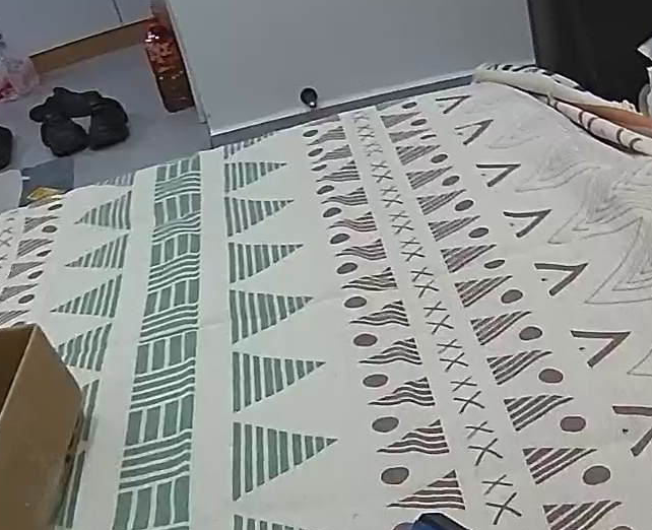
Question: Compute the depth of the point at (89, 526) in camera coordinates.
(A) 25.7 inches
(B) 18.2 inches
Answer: B

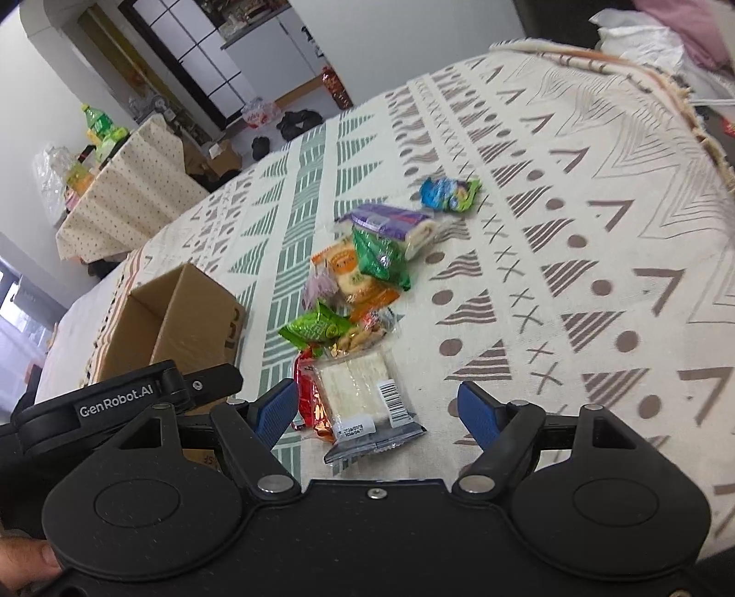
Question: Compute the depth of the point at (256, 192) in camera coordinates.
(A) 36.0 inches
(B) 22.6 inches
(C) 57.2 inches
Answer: B

